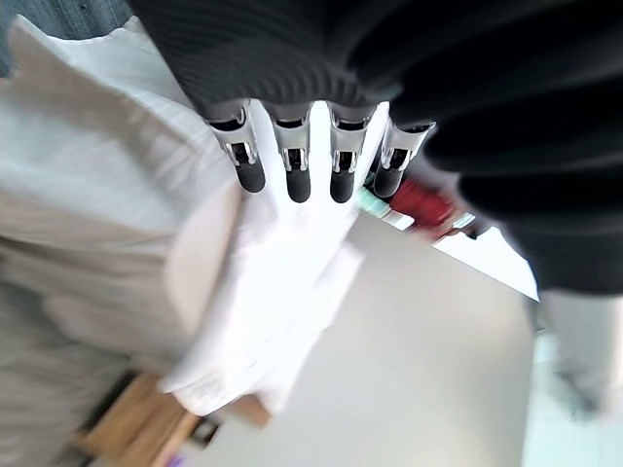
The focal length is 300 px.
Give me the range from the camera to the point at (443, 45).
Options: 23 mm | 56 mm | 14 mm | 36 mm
56 mm
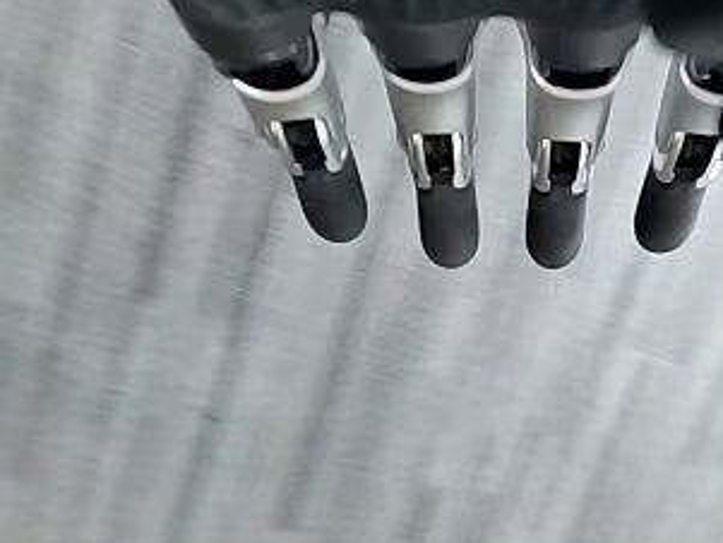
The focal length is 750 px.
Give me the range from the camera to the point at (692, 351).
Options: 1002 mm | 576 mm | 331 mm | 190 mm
1002 mm
